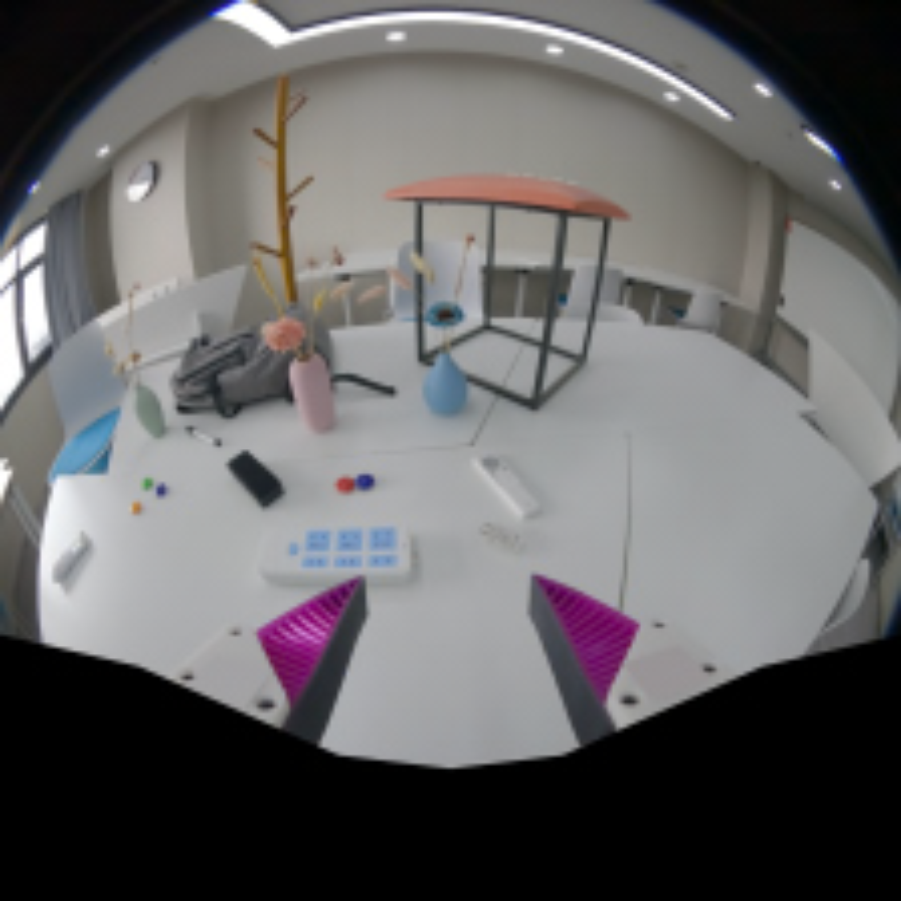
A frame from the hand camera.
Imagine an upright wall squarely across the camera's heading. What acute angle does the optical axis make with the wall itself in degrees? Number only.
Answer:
49
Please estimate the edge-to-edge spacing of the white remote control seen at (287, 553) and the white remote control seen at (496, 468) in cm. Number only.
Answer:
16
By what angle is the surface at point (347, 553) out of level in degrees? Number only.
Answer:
0
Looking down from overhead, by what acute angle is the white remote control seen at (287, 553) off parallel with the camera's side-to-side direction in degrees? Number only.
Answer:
6
